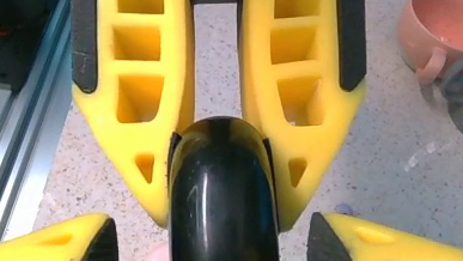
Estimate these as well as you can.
> How close are the fingertips to the case, distance-wise?
1.6 cm
